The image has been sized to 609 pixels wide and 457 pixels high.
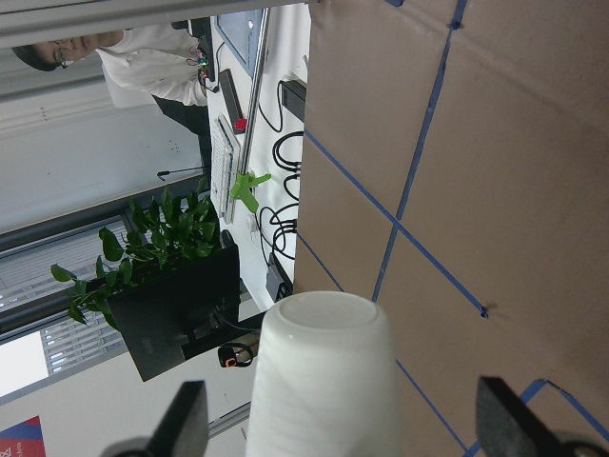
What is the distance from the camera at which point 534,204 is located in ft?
1.274

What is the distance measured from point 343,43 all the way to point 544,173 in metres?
0.295

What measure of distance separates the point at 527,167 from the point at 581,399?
22.9cm

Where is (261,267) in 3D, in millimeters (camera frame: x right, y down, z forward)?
(-154, 131, 1396)

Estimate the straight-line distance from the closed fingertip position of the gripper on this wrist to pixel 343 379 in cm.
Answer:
1.3

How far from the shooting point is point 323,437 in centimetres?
17.3

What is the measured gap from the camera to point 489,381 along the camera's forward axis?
139 millimetres

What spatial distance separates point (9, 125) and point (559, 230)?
11.390ft

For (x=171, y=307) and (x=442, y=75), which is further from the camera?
(x=171, y=307)

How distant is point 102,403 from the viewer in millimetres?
2354

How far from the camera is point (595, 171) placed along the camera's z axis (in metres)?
0.332

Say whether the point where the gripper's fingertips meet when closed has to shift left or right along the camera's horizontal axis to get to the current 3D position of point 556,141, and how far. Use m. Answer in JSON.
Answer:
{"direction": "right", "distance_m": 0.186}

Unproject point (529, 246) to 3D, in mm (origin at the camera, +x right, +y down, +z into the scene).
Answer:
(204, 19, 408)

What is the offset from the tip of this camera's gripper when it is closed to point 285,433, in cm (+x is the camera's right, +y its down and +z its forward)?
(-2.0, 2.4, 1.7)

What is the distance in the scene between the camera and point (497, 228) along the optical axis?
0.433 metres

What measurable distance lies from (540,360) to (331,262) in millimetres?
404

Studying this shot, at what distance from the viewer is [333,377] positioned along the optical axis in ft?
0.565

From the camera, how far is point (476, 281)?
0.484 m

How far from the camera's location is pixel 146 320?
104.7 centimetres

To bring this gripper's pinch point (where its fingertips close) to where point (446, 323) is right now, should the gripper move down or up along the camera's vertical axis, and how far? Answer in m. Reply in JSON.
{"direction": "down", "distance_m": 0.063}

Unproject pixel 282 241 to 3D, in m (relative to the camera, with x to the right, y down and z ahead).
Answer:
(-0.067, 0.038, 1.071)

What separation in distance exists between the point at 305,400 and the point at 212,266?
90.3 cm

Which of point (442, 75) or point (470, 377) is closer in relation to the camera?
point (442, 75)

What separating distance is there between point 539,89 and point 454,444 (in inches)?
20.41

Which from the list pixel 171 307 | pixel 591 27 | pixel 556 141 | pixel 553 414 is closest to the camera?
pixel 591 27

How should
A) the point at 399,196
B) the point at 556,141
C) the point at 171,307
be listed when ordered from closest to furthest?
the point at 556,141 < the point at 399,196 < the point at 171,307
